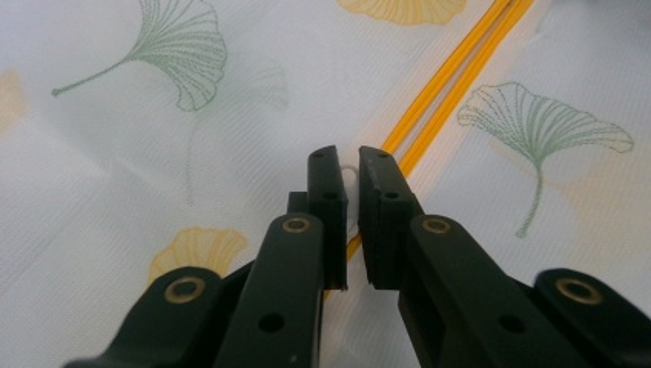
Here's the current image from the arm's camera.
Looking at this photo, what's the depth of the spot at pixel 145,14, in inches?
It's about 5.1 inches away.

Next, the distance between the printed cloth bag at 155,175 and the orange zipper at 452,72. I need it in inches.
Around 4.5 inches.

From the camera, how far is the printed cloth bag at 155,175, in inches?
It's 4.3 inches away.

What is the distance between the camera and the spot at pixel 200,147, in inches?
Estimated at 4.5 inches.

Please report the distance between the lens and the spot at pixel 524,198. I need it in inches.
Approximately 4.6 inches.

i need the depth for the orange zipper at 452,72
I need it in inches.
It's roughly 5.1 inches from the lens.

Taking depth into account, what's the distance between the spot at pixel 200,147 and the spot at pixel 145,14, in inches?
About 2.4 inches.

